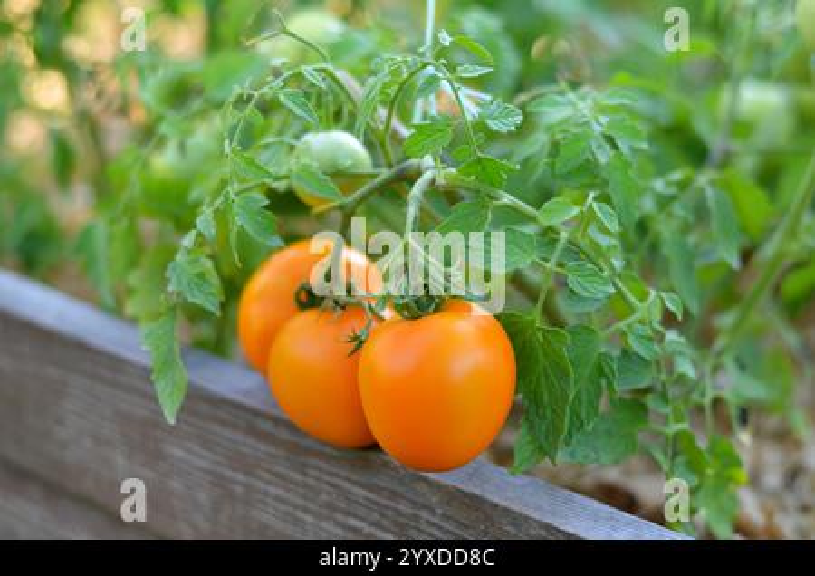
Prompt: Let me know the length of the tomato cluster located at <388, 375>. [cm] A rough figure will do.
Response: 12 centimetres

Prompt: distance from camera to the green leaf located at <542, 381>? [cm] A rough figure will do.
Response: 75 centimetres

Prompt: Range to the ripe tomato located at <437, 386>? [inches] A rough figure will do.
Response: 29 inches

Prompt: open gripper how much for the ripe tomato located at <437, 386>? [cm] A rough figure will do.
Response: 7 centimetres

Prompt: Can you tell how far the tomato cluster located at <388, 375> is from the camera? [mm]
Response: 734 millimetres

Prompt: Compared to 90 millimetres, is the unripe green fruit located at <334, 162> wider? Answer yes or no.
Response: no

